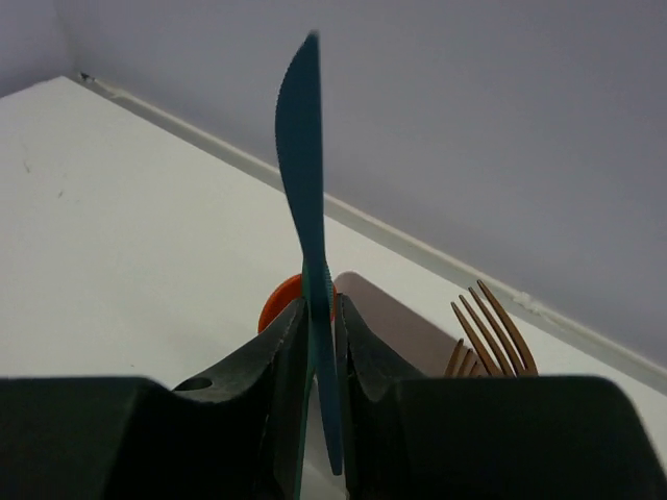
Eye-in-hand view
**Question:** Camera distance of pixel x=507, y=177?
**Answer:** Close to 339 mm.

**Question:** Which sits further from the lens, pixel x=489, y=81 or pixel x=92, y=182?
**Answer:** Pixel x=92, y=182.

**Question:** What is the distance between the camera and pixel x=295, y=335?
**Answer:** Around 106 mm.

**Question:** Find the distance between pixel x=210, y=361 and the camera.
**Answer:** The camera is 303 mm from pixel x=210, y=361.

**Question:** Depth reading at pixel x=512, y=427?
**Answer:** 32 mm or so.

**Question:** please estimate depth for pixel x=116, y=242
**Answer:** Estimated at 361 mm.

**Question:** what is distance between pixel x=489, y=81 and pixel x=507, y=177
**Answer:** Somewhere around 80 mm.

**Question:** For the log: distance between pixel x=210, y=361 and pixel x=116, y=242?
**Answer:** Estimated: 147 mm.

